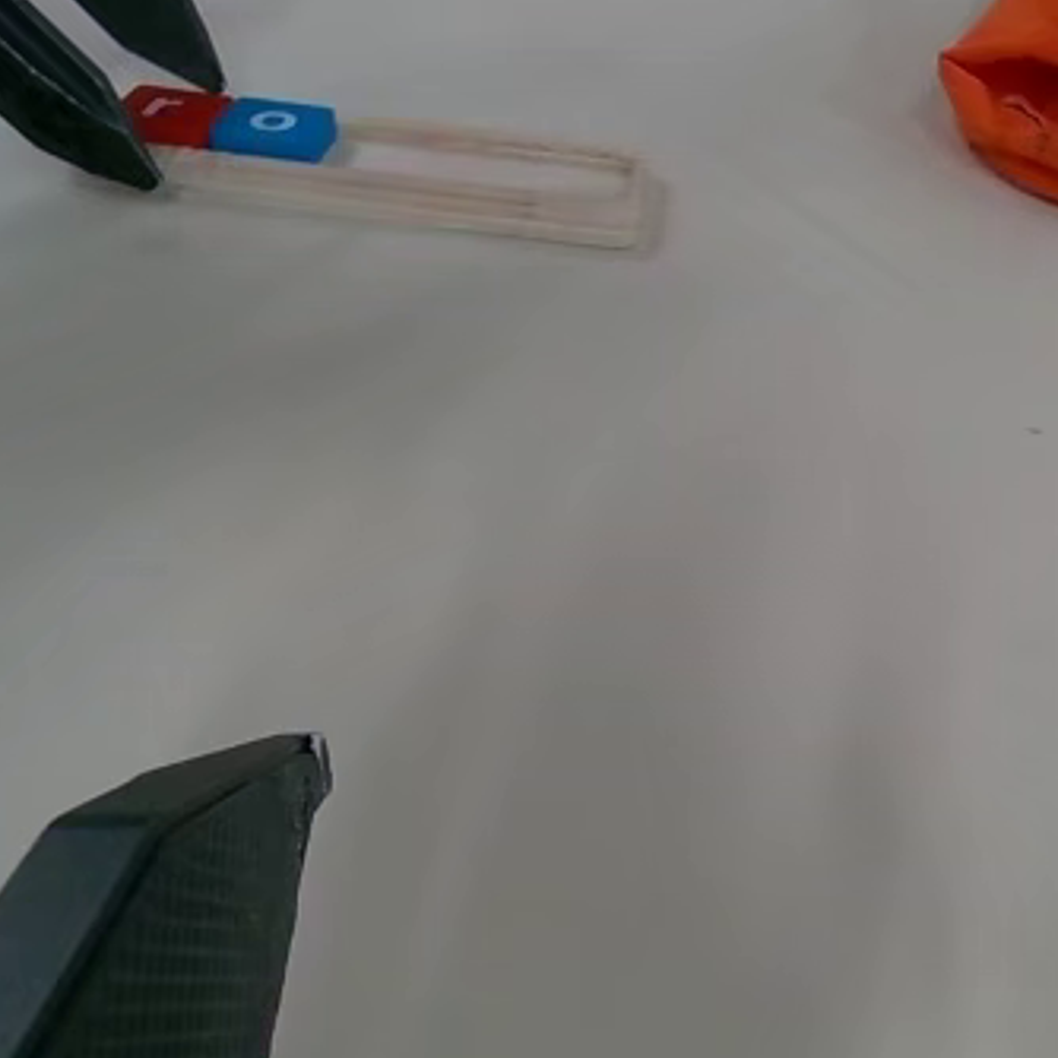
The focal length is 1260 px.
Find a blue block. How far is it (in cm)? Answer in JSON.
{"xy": [261, 128], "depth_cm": 36.9}
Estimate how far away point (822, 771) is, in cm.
25.2
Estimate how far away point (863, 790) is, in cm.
24.9
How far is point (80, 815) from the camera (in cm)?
7.5
